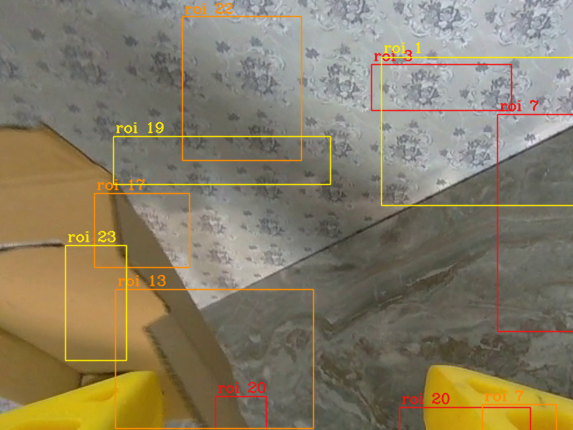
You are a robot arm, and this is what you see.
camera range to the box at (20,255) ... 26 cm
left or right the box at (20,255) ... left
